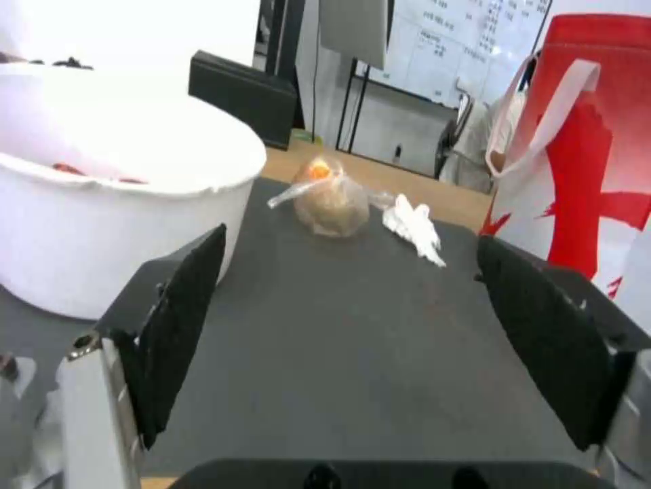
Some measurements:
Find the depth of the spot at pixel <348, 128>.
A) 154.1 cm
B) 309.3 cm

B) 309.3 cm

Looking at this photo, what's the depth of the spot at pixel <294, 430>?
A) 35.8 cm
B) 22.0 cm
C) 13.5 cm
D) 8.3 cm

B) 22.0 cm

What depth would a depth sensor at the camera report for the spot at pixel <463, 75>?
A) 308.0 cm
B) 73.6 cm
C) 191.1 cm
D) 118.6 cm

A) 308.0 cm

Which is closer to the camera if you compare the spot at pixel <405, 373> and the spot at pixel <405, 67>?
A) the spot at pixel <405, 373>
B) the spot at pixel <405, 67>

A) the spot at pixel <405, 373>

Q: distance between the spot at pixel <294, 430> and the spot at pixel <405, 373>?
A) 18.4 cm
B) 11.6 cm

B) 11.6 cm

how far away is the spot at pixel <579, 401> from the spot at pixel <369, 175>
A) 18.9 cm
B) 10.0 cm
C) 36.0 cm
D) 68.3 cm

D) 68.3 cm

